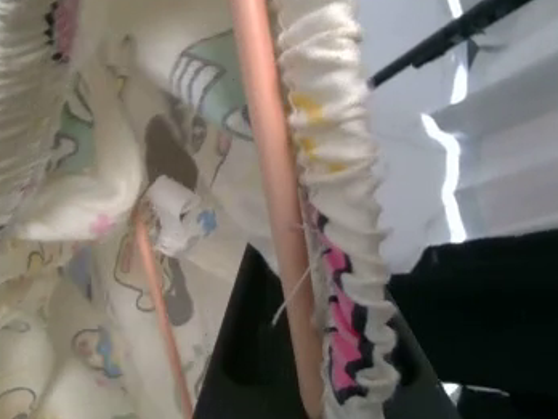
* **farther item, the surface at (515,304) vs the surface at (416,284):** The surface at (416,284)
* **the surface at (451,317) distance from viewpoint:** 736mm
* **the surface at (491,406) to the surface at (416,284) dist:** 341mm
